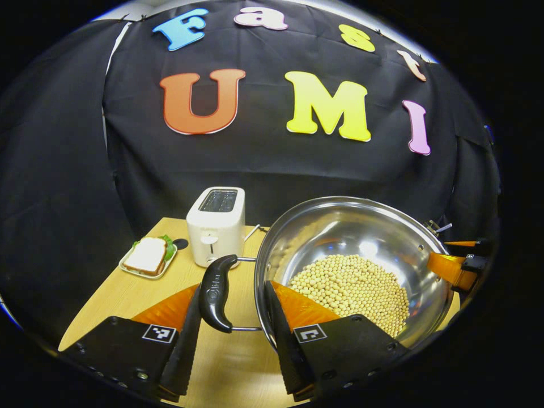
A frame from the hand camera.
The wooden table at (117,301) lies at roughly 23.5 centimetres from the camera.
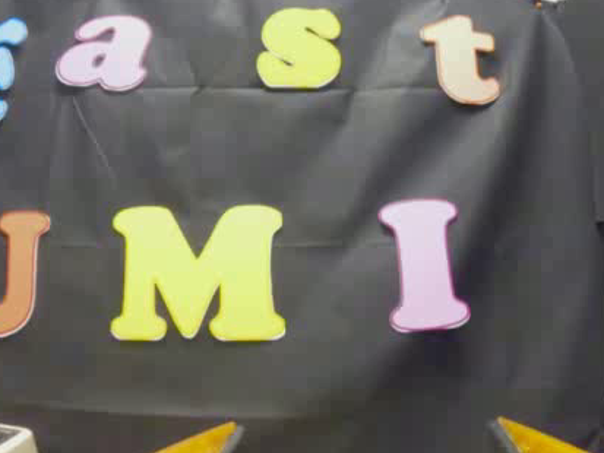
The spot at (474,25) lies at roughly 108.6 centimetres from the camera.
